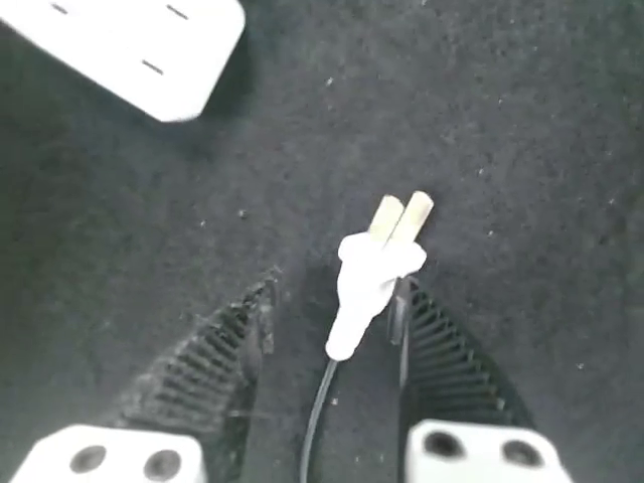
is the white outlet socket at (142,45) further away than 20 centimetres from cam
nope

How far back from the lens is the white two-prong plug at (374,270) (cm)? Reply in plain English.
Measured from the camera, the white two-prong plug at (374,270) is 11.9 centimetres away.

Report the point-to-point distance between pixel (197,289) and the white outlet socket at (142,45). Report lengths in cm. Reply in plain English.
Pixel (197,289) and the white outlet socket at (142,45) sit about 6.6 centimetres from each other.

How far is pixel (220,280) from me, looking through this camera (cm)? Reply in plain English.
From the viewpoint of this photo, pixel (220,280) is 13.0 centimetres away.

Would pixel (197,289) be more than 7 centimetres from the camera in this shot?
yep

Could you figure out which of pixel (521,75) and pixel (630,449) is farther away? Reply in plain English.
In terms of distance to the camera, between pixel (521,75) and pixel (630,449) the larger belongs to pixel (630,449).

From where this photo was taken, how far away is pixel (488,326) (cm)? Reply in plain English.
Measured from the camera, pixel (488,326) is 13.5 centimetres away.

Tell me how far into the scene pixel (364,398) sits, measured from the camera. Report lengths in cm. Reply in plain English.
The depth of pixel (364,398) is 14.1 centimetres.

